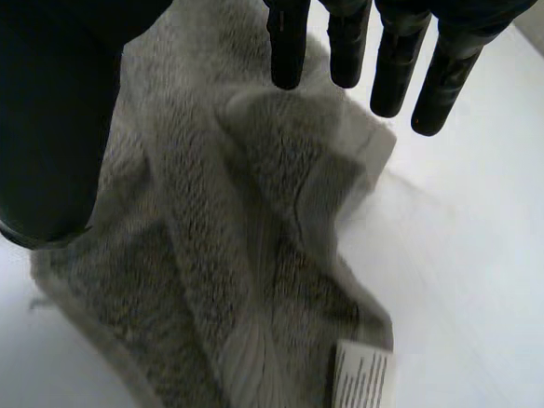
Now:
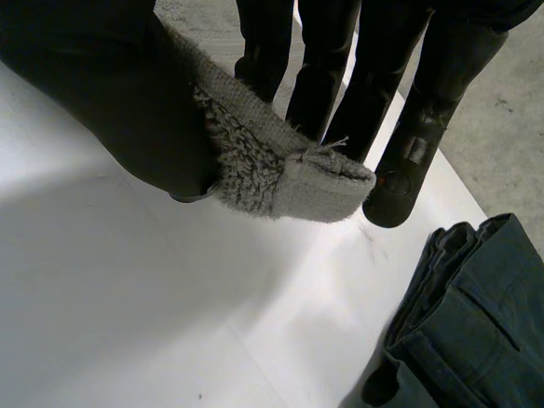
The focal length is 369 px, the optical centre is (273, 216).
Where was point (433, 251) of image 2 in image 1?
out of view
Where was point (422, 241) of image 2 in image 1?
out of view
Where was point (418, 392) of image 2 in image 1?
out of view
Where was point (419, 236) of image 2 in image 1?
out of view
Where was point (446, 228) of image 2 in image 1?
out of view
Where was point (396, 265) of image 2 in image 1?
out of view
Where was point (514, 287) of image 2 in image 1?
out of view
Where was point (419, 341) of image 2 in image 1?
out of view
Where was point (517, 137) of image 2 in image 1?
out of view
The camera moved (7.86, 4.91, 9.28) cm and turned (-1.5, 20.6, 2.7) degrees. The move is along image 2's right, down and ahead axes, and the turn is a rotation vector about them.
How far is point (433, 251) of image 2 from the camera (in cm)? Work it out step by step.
Match in image 1: out of view, so can't triangulate
Depth ≈ 33.5 cm
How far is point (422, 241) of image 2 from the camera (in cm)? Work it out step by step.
Match in image 1: out of view, so can't triangulate
Depth ≈ 35.6 cm
